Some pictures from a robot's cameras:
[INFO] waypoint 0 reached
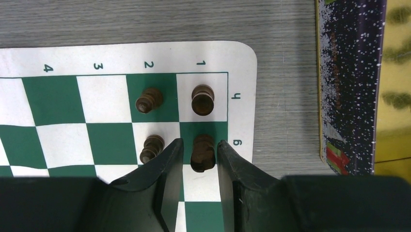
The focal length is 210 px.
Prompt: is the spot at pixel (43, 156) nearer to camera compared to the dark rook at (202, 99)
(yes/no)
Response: no

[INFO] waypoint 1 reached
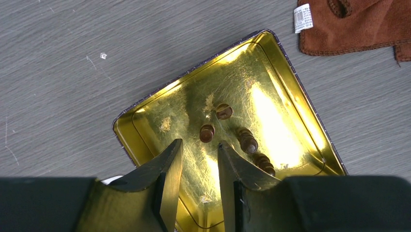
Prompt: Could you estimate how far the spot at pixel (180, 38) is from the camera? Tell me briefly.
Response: 9.2 in, roughly.

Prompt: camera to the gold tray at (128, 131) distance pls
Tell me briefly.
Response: Somewhere near 8.6 in.

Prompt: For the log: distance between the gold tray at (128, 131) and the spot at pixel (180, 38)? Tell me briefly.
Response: They're about 4.6 in apart.

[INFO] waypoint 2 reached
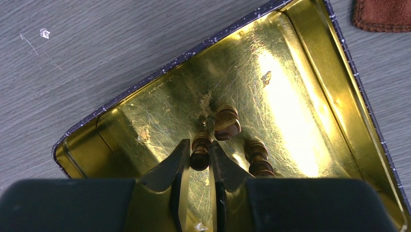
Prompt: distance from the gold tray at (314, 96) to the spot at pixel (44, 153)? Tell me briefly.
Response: I get 9.3 in.

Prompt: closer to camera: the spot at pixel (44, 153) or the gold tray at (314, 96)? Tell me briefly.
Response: Looks like the gold tray at (314, 96).

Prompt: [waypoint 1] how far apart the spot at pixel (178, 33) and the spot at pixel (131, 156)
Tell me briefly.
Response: Around 5.6 in.

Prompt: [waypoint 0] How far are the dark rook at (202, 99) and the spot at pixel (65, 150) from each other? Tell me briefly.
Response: Somewhere around 5.0 in.

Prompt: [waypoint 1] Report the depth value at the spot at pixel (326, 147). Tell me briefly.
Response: Depth: 8.6 in.

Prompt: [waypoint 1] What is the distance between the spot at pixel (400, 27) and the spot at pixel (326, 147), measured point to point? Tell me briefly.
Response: Estimated: 5.6 in.

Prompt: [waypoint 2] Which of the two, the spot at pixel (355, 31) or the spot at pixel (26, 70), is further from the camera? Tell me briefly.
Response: The spot at pixel (26, 70).

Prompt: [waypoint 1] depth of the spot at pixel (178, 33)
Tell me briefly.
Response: It's about 9.2 in away.

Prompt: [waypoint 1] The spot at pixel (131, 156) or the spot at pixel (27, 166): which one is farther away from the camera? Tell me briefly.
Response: I think the spot at pixel (27, 166).

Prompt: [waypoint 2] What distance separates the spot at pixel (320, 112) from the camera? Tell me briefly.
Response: That's 6.2 in.

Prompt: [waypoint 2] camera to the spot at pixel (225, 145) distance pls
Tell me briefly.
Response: Depth: 6.7 in.

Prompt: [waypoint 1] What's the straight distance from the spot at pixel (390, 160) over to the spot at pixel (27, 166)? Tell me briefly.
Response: ~17.4 in

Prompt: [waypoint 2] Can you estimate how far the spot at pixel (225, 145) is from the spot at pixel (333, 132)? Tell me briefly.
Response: approx 3.3 in

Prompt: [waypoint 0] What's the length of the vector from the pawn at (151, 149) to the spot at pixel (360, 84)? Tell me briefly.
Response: About 5.2 in.

